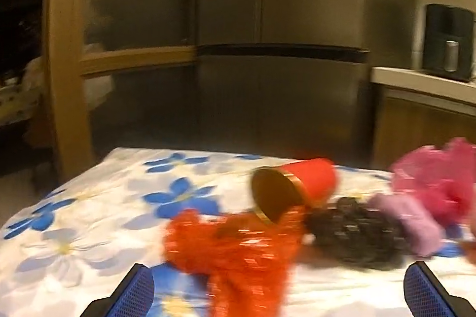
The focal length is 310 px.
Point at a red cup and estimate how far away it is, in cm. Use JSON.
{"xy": [306, 183], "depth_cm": 28.9}
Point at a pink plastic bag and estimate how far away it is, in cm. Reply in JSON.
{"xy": [440, 178], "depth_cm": 29.0}
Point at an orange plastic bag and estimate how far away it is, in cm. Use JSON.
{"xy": [245, 256], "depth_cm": 19.1}
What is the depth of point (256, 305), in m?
0.173
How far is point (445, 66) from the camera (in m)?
0.939
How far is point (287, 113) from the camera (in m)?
0.967
